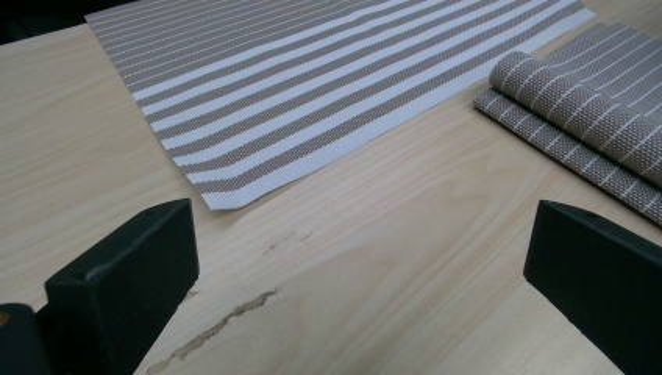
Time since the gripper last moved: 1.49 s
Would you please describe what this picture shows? Two striped woven mats, one lying flat and one folded over, rest on a pale table in front of a pair of dark gripper fingers.
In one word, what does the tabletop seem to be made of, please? Wood
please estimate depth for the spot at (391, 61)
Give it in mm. around 302 mm
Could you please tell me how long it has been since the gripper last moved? 1.49 s
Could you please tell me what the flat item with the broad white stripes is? A woven placemat
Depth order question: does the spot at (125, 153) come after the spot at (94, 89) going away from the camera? no
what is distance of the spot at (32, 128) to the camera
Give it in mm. around 244 mm
